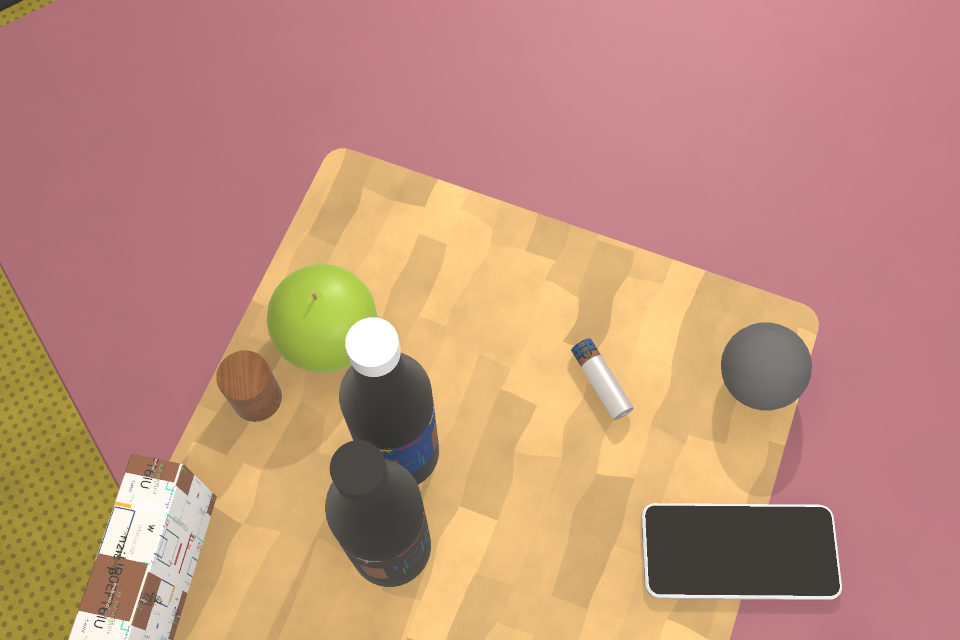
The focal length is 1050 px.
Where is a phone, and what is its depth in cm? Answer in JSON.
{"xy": [740, 551], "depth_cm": 76.9}
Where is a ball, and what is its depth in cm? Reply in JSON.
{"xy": [766, 366], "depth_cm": 76.5}
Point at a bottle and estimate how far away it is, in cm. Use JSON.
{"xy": [389, 398], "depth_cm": 63.8}
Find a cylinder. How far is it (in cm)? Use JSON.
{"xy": [249, 385], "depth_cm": 76.9}
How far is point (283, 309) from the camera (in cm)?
77.4
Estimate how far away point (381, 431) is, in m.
0.661
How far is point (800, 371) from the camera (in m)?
0.769
